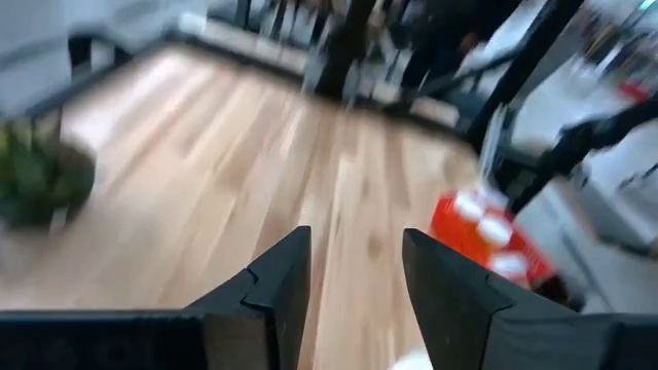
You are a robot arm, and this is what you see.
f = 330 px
To get the plant sliding away from the round white cap at pixel <495, 227>, which side of it do I hit, left or right, camera view?
(1) left (2) right
2
If a loop walks image rows from top to bottom, which of the plant or the round white cap at pixel <495, 227> does it hit first?
(1) the plant (2) the round white cap
1
Which side of the round white cap at pixel <495, 227>, right or left from the camera's view, can a gripper come in from sideways with no risk of bumping the plant?
(1) right (2) left
1
Suppose a sound pulse were emitted from the camera. Which would it hit sooner, the round white cap at pixel <495, 227> or the plant?
(1) the plant (2) the round white cap
1
